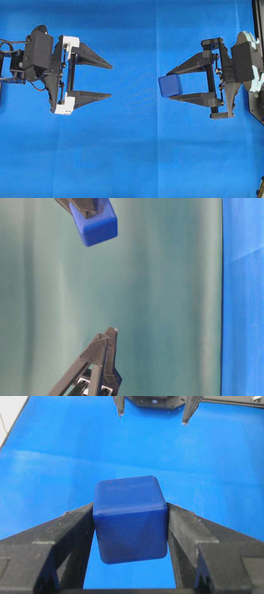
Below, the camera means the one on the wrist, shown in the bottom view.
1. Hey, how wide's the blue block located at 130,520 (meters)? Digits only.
0.037
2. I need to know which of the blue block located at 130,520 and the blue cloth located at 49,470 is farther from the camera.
blue cloth
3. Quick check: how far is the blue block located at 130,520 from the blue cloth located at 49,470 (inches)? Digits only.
16.5
